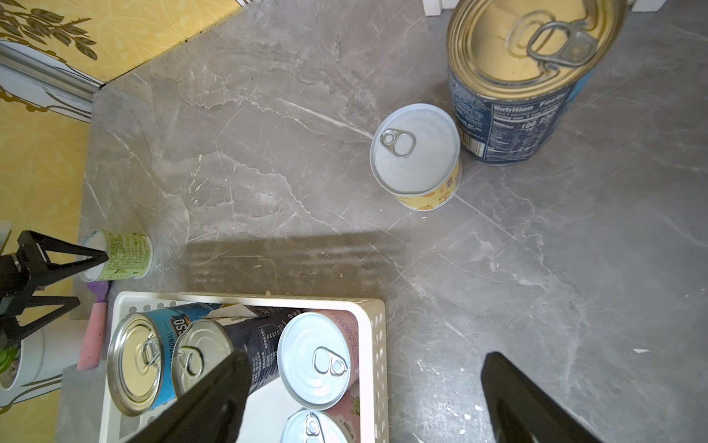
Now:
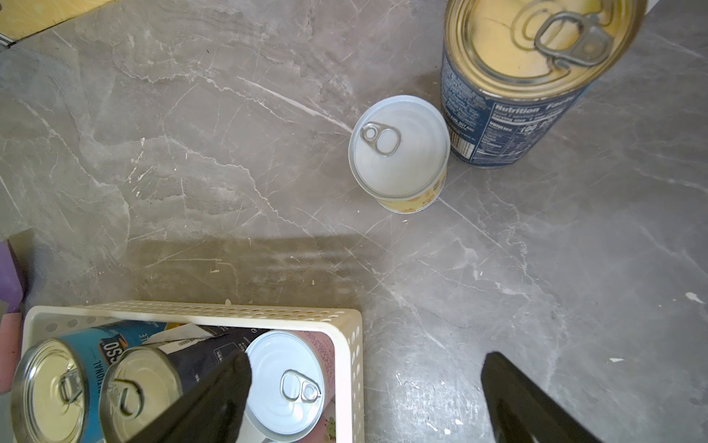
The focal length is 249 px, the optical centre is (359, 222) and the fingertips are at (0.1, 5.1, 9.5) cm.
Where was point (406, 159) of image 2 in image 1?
[420, 159]
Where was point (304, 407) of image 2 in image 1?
[333, 379]
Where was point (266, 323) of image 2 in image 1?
[303, 303]
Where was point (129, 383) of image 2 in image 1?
[194, 349]
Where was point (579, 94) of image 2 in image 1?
[570, 91]
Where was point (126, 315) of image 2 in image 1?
[190, 298]
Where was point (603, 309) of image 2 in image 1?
[625, 299]
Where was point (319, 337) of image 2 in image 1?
[346, 319]
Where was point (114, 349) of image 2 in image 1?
[181, 325]
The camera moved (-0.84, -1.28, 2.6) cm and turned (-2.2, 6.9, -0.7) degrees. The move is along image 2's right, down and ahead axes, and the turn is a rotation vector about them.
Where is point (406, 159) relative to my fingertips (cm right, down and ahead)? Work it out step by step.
Same point in image 1: (420, 159)
Lens distortion: small
Corrected for the turn = (420, 159) rotated by (2.2, -6.9, 0.7) degrees = (390, 151)
Shift in x = 390 − 406 = -16 px
Pixels from centre = 390 − 359 = 31 px
Depth = (focal length × move right − pixels from centre × move ahead) ÷ shift = (249 × (-0.84) − 31 × 2.6) ÷ (-16) = (-209.16 − 80.6) ÷ (-16) = -289.76 ÷ (-16) = 18.1 cm
Right of the camera ≈ 3.3 cm
Down from the camera ≈ -4.3 cm
From the fingertips = (right, down, depth) − fingertips = (3.3, -4.3, 18.1) − (0.1, 5.1, 9.5) = (3.2, -9.4, 8.6) cm
Is that point where the fingertips would close? no
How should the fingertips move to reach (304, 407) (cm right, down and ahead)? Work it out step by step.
Same point in image 1: (333, 379)
Lens distortion: small
Corrected for the turn = (333, 379) rotated by (2.2, -6.9, 0.7) degrees = (301, 368)
Shift in y = 368 − 407 = -39 px
Pixels from centre = 368 − 222 = 146 px
Depth = (focal length × move down − pixels from centre × move ahead) ÷ shift = (249 × (-1.28) − 146 × 2.6) ÷ (-39) = (-318.72 − 379.6) ÷ (-39) = -698.32 ÷ (-39) = 17.9 cm
Right of the camera ≈ -4.0 cm
Down from the camera ≈ 12.3 cm
From the fingertips = (right, down, depth) − fingertips = (-4.0, 12.3, 17.9) − (0.1, 5.1, 9.5) = (-4.1, 7.2, 8.4) cm
Is that point where the fingertips would close? no
